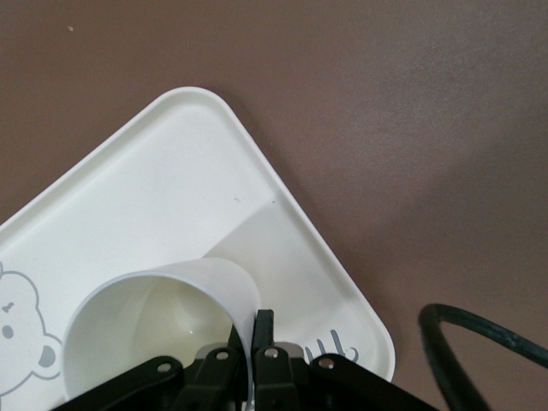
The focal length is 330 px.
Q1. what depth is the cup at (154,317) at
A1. approx. 7.5 inches

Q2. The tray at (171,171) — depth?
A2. approx. 8.4 inches

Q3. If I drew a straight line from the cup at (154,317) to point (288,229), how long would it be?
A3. approx. 3.7 inches

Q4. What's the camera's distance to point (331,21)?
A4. approx. 8.0 inches

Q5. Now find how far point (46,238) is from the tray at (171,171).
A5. approx. 4.0 inches

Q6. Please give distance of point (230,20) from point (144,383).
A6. approx. 8.2 inches

